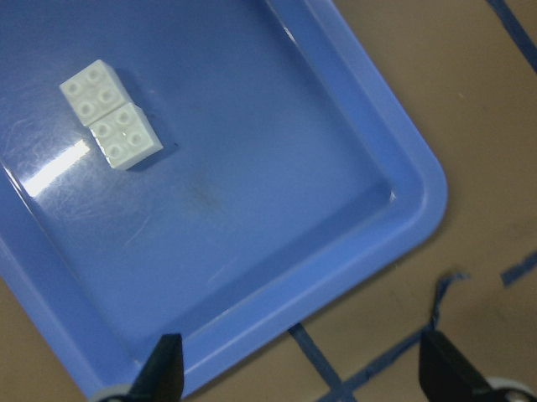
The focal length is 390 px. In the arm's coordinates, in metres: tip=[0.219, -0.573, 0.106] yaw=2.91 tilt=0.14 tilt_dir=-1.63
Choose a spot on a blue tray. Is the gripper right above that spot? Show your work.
Blue tray: at (294, 180)
Going straight down, the gripper lands at: (293, 300)
Error right in the picture ≈ 0.002 m
Error up in the picture ≈ 0.078 m
Picture right, in the arm's axes = (cos(yaw), sin(yaw)) = (cos(2.91), sin(2.91)) = (-0.973, 0.230)
Picture up, in the arm's axes = (-sin(yaw), cos(yaw)) = (-0.230, -0.973)
Move = error right · picture right + error up · picture up = 0.002 · (-0.973, 0.230) + 0.078 · (-0.230, -0.973) = (-0.020, -0.075) m
Target = tip + move = (0.219, -0.573) + (-0.020, -0.075) = (0.199, -0.648) m
Distance to move = √((-0.020)² + (-0.075)²) = 0.078 m
Lined up (within 0.02 m)? 0.078 ≥ 0.02, so no
